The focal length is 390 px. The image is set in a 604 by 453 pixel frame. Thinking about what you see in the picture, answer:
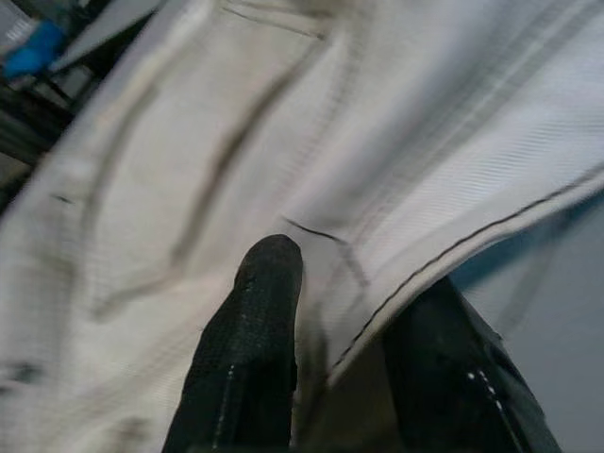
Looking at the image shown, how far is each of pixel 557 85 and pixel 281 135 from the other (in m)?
0.075

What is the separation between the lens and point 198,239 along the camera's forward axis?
0.133m

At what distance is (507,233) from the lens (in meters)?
0.072

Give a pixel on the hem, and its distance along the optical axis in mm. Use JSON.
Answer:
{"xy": [401, 293], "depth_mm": 69}

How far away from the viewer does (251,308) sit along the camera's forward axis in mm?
66

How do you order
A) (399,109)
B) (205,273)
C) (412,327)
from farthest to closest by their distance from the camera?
(205,273), (399,109), (412,327)

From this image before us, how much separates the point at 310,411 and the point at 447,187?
0.183 feet

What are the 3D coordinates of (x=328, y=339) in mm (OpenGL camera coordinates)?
(5, -24, -83)

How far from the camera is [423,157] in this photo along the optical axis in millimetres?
87

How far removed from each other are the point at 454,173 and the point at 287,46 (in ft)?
0.286

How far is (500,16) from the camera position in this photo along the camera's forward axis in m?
0.082

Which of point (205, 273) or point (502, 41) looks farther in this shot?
point (205, 273)

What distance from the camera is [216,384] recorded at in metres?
0.057

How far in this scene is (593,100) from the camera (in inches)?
3.11

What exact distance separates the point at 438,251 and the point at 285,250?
32 millimetres

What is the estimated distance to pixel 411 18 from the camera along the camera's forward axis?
93mm

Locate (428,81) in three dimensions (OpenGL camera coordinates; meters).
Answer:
(0.028, 0.034, -0.086)

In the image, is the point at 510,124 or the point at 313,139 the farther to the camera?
the point at 313,139
